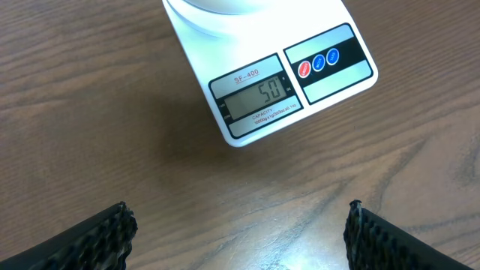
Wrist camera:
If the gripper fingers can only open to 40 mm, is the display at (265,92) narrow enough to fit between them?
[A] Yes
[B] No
[A] Yes
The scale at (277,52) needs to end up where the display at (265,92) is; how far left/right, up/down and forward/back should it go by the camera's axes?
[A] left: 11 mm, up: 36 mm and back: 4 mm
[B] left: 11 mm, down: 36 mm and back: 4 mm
[B] left: 11 mm, down: 36 mm and back: 4 mm
